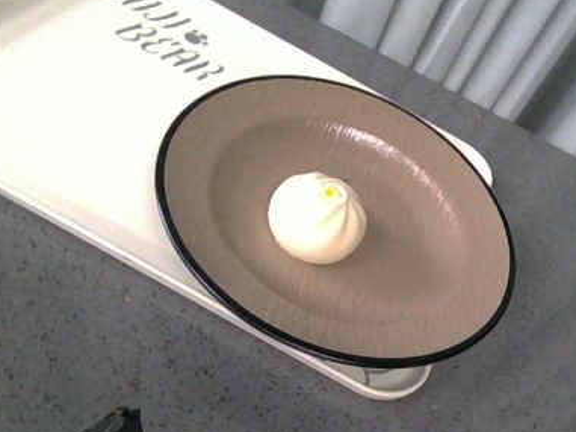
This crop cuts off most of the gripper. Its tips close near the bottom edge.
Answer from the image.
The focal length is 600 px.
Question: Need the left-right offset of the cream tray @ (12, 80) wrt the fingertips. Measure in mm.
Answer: left: 220

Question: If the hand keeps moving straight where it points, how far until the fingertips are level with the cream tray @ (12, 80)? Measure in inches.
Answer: 13

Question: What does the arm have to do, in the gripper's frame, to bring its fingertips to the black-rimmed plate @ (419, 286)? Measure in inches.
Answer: right: 2, then down: 4, then forward: 9

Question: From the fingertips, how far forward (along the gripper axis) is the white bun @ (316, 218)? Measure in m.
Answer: 0.23

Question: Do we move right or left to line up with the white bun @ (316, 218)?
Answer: left

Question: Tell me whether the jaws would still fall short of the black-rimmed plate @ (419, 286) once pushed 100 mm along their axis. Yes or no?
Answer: Yes

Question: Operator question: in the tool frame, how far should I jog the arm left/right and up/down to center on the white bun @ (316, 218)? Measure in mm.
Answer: left: 15, then down: 62

